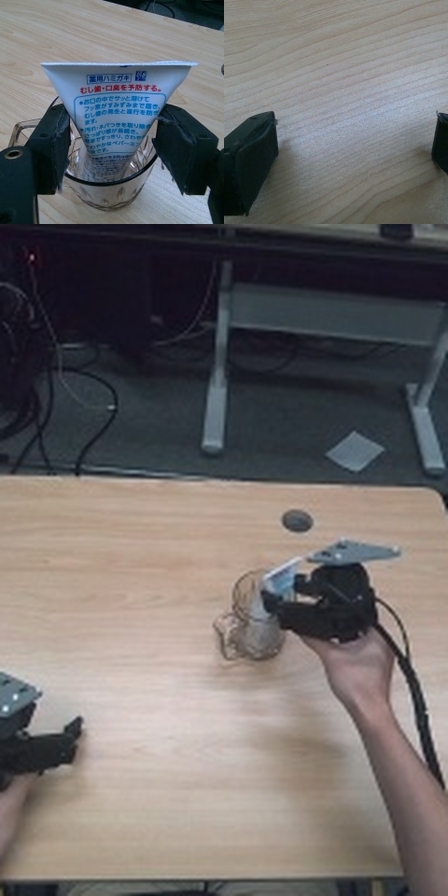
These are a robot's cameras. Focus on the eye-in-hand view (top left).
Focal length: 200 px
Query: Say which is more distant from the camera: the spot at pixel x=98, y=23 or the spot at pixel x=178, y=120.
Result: the spot at pixel x=98, y=23
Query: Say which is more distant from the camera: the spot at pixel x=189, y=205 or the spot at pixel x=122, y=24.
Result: the spot at pixel x=122, y=24
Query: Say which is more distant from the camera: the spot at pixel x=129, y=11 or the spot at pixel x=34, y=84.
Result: the spot at pixel x=129, y=11
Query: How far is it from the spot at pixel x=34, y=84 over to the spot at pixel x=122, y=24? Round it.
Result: 0.19 m
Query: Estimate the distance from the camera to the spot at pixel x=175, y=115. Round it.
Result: 0.09 m
